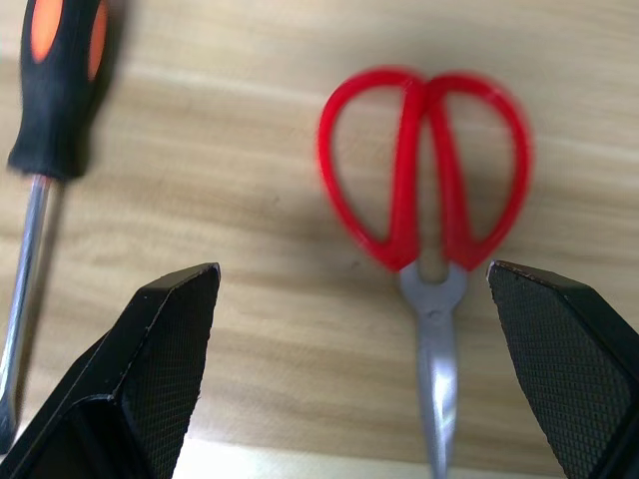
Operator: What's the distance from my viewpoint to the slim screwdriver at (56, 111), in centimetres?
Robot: 14.4
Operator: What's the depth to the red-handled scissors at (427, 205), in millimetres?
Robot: 164
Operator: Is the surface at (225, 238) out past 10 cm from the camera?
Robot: Yes
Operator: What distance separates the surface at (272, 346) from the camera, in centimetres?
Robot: 15.6
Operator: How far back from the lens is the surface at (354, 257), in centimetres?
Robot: 16.4
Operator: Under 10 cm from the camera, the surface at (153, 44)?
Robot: No
